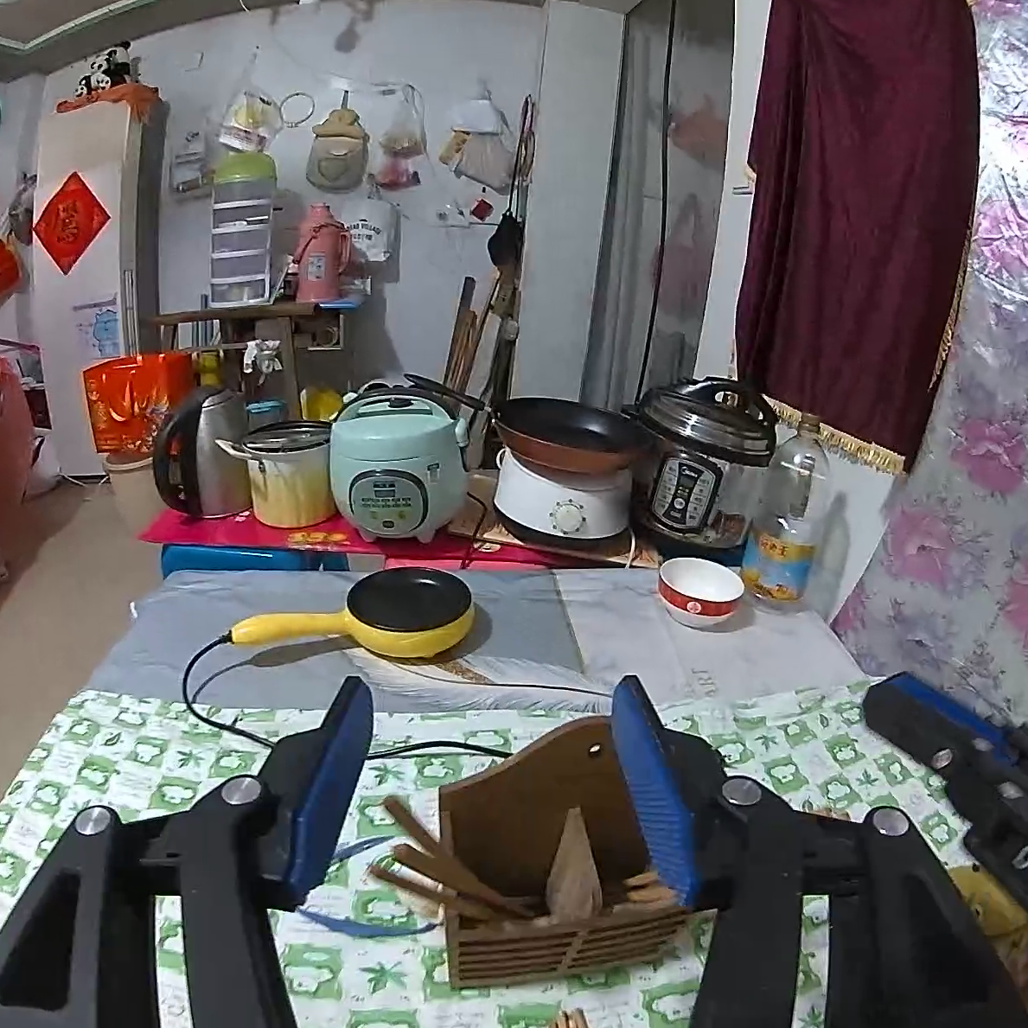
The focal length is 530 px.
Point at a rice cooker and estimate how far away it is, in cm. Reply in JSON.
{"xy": [398, 475], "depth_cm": 73.5}
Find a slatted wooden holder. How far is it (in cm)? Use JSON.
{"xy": [499, 818], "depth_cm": 24.8}
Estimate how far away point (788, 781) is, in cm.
42.1
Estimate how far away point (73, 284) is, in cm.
145.5
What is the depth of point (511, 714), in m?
0.509
